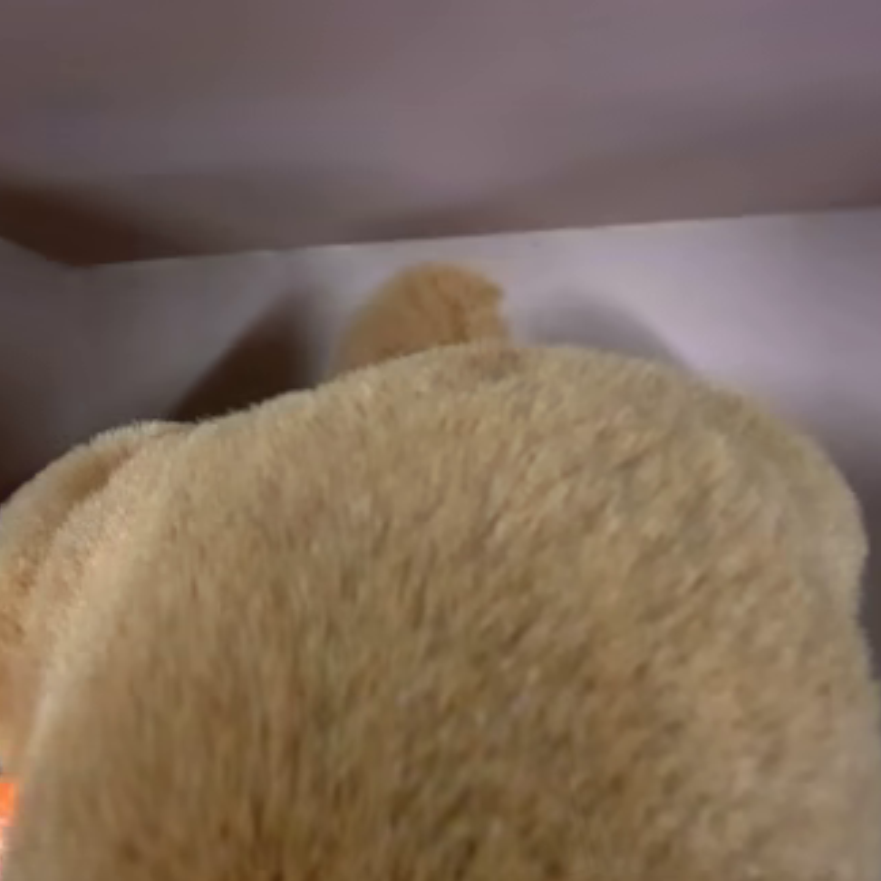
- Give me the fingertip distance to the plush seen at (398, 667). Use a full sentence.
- The plush seen at (398, 667) lies roughly 4.3 centimeters from the fingertips.
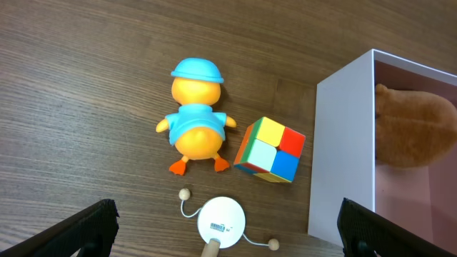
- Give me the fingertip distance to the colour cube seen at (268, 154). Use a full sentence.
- The colour cube seen at (268, 154) lies roughly 13.2 centimeters from the fingertips.
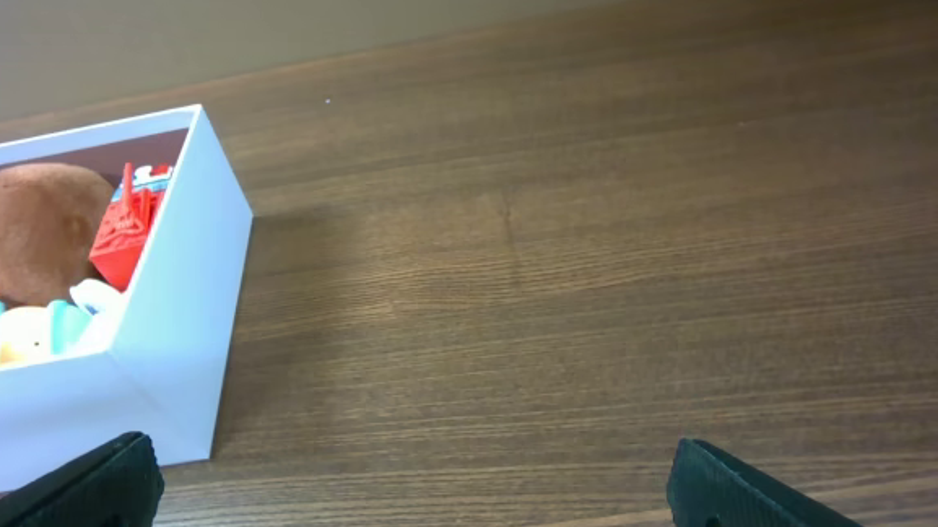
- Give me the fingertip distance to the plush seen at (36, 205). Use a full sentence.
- The plush seen at (36, 205) lies roughly 29.6 centimeters from the fingertips.
